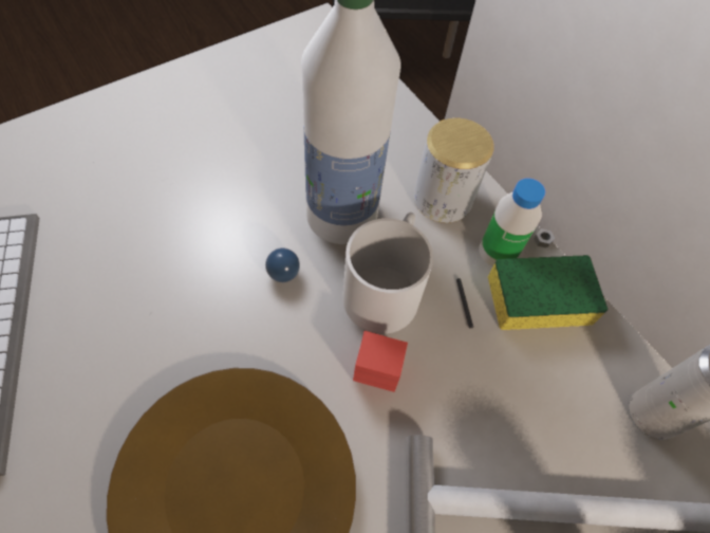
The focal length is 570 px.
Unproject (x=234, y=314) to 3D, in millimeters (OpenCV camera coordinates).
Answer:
(-135, 54, 628)

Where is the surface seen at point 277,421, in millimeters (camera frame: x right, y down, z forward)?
(-78, 155, 565)

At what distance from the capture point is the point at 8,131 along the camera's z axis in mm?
743

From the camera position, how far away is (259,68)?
0.83 meters

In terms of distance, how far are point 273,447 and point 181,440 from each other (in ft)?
0.30

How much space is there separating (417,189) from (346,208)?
115 mm

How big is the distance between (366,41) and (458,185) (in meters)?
0.23

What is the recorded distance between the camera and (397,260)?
0.64 metres

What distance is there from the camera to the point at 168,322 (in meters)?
0.62

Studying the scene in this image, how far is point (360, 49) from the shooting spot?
18.15 inches

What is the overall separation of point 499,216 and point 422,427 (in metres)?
0.24

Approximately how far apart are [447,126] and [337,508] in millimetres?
413

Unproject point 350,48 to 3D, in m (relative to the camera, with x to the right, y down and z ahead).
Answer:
(-0.004, -0.177, 0.460)

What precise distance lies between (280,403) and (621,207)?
30.82 inches

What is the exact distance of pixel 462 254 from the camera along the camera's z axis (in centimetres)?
68.4

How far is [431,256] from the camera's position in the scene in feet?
1.85

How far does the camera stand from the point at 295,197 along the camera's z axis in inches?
28.08

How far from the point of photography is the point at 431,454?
54.4 cm
